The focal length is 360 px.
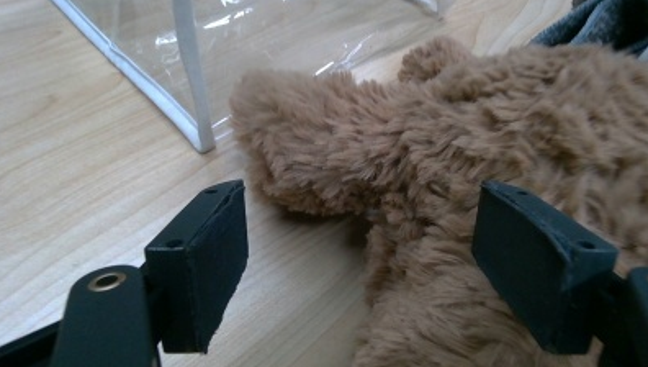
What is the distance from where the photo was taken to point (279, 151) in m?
0.14

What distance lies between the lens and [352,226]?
7.76 inches

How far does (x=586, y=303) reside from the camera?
63mm

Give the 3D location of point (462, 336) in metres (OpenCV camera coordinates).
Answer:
(0.034, 0.038, 0.087)

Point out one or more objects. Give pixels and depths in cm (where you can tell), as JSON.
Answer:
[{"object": "clear plastic bag", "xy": [184, 77]}, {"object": "teddy bear", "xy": [457, 144], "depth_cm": 11.9}]

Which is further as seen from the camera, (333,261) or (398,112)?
(333,261)

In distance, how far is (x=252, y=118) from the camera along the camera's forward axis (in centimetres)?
14.7

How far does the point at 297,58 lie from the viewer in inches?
10.57

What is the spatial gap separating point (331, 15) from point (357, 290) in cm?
23.4

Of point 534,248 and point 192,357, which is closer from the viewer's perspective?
point 534,248

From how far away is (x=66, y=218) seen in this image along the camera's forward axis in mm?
182

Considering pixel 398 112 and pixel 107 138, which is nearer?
pixel 398 112

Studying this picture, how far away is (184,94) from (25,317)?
14.7 cm

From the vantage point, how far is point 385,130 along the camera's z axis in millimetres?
132

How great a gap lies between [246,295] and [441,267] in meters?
0.11

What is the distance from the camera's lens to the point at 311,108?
0.460 ft

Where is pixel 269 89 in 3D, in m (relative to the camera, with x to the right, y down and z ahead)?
(-0.022, -0.039, 0.146)

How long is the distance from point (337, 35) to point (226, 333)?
23.5 centimetres
